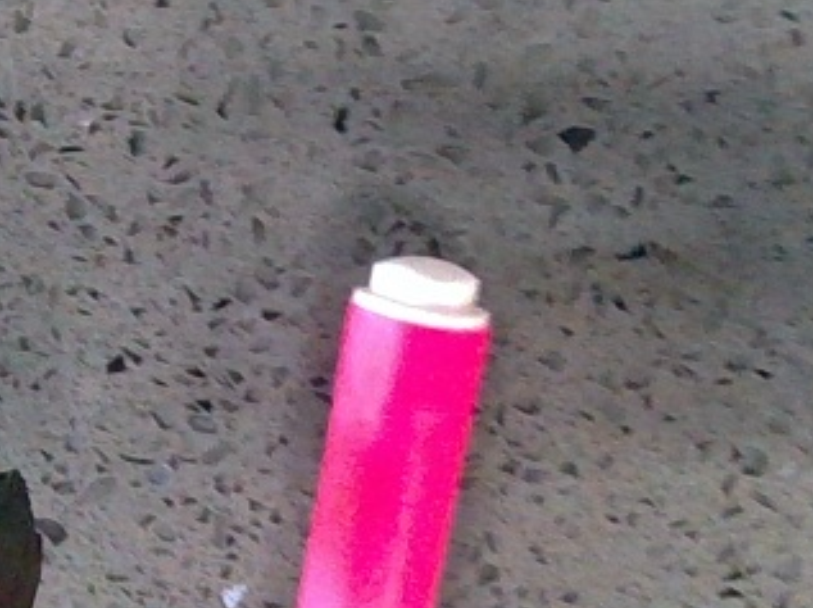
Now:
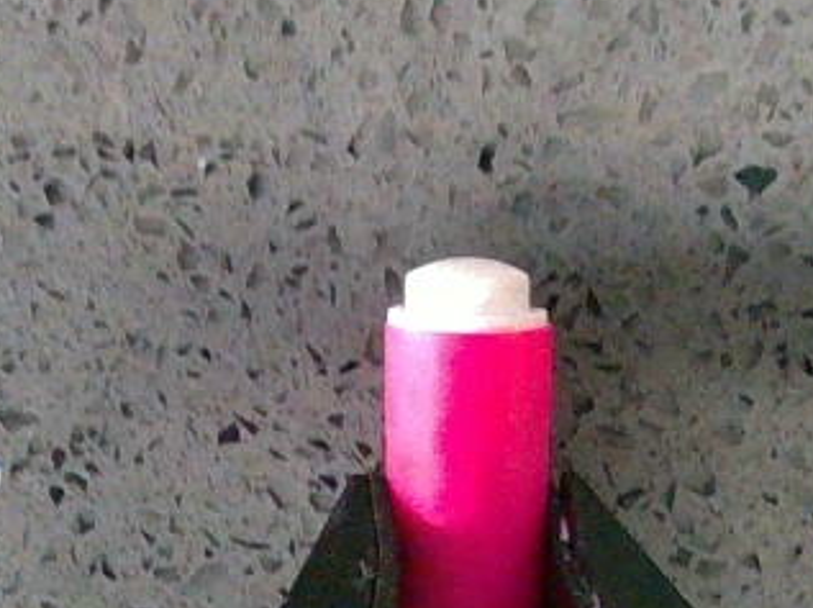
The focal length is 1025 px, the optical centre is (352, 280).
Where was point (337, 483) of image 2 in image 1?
[210, 405]
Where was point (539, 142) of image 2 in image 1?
[388, 105]
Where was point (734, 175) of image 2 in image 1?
[558, 135]
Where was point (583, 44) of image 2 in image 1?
[426, 18]
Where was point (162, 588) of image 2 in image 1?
[60, 500]
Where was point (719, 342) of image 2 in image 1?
[543, 282]
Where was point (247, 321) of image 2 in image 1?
[130, 265]
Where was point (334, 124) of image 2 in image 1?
[205, 88]
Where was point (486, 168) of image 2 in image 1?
[340, 128]
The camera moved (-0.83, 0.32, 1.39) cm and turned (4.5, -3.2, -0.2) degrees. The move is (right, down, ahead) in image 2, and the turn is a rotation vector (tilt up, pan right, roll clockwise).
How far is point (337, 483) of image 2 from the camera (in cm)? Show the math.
Same point in image 1: (210, 405)
Lens distortion: small
Without the rotation = (210, 405) rotated by (-4.5, 3.2, 0.2) degrees = (266, 486)
Parallax in x = 266 - 337 = -71 px
Pixels from centre = 266 - 352 = -86 px
Depth = (focal length * move right - pixels from centre * move ahead) / parallax = (1025 * (-0.83) - (-86) * 1.39) / (-71) = (-850.75 - (-119.54)) / (-71) = -731.21 / (-71) = 10.3 cm
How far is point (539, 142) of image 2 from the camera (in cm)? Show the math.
Same point in image 1: (388, 105)
Lens distortion: small
Without the rotation = (388, 105) rotated by (-4.5, 3.2, 0.2) degrees = (445, 187)
Parallax in x = 445 - 539 = -94 px
Pixels from centre = 445 - 352 = 93 px
Depth = (focal length * move right - pixels from centre * move ahead) / parallax = (1025 * (-0.83) - 93 * 1.39) / (-94) = (-850.75 - 129.27) / (-94) = -980.02 / (-94) = 10.4 cm
